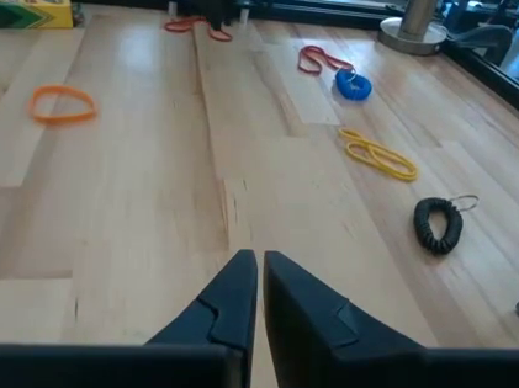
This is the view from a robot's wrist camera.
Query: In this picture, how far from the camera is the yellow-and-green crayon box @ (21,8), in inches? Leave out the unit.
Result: 18.4
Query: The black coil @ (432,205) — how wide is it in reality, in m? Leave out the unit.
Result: 0.036
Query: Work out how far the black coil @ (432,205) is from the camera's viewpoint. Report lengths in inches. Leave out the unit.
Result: 12.0
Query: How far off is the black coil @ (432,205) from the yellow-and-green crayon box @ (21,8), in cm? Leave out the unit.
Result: 48.9
